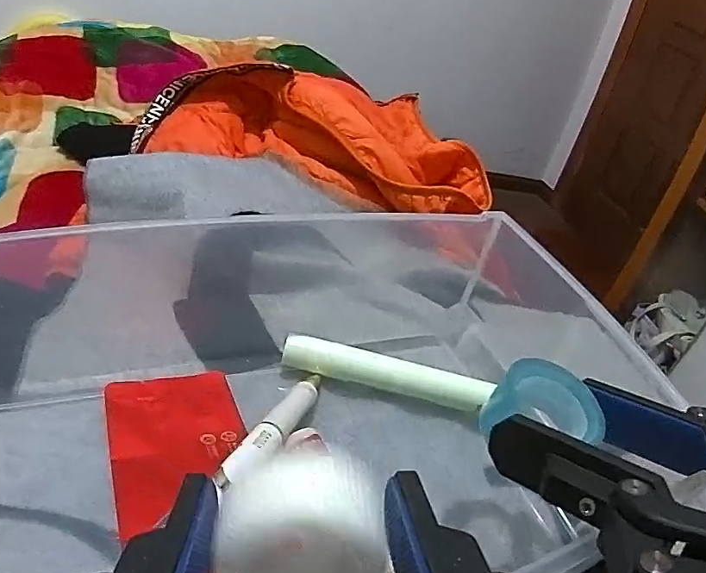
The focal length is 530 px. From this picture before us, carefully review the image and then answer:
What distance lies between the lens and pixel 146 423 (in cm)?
18.9

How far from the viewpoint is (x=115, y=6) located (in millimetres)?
1334

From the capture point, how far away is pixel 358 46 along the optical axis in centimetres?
175.3

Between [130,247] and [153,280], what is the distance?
0.058 ft

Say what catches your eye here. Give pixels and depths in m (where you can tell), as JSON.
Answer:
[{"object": "pale green tube", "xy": [390, 375], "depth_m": 0.234}, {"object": "red packet", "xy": [176, 435], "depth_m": 0.185}, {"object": "clear plastic box", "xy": [217, 227]}, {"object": "teal tape roll", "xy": [542, 401], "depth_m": 0.162}, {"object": "white jar", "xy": [295, 538], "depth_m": 0.091}]

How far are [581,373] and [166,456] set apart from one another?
17.5 cm

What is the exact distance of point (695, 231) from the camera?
132.4 cm

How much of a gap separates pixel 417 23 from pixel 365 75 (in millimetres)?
282

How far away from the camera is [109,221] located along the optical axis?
0.35 meters

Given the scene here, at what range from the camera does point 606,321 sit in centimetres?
20.5

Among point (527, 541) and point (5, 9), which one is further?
point (5, 9)

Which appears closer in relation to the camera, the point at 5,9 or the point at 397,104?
the point at 397,104

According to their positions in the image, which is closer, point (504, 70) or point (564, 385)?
point (564, 385)

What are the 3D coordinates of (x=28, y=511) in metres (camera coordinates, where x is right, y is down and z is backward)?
(-0.115, 0.078, -0.150)

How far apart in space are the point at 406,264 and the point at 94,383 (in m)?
0.15

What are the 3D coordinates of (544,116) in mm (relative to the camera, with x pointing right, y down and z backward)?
(889, -801, -2263)

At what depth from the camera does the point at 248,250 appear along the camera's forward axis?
0.21 m

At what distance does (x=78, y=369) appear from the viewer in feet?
0.65
